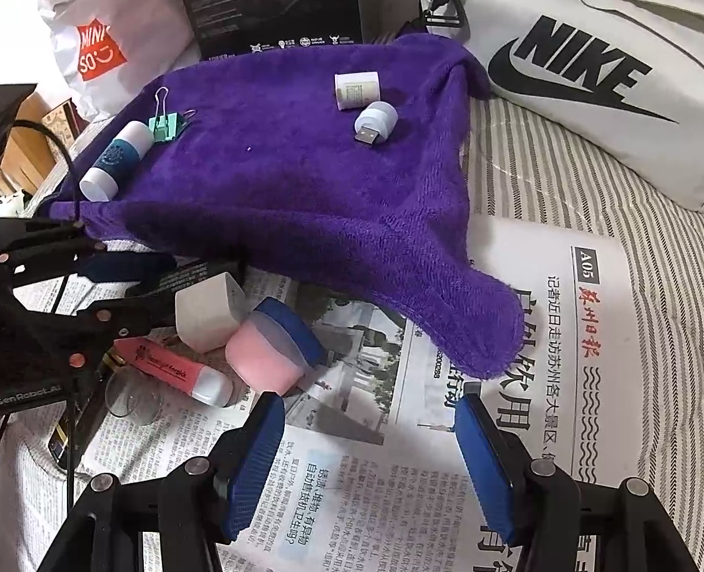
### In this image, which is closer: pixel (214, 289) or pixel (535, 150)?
pixel (214, 289)

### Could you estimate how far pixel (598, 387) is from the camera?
0.118 m

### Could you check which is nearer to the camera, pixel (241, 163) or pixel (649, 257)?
pixel (649, 257)

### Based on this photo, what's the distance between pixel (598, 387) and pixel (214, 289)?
0.176 m

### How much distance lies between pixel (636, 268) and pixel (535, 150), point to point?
0.107 m

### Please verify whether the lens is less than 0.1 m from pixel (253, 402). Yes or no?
no

